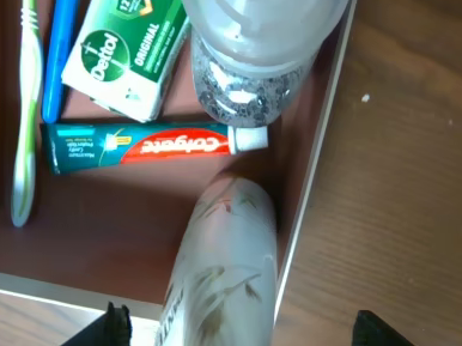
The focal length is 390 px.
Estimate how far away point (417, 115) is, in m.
0.242
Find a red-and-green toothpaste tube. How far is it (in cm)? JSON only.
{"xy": [84, 146], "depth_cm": 24.3}
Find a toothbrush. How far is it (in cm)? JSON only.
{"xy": [31, 60], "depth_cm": 22.4}
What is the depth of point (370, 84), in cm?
23.8
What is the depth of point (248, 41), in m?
0.114
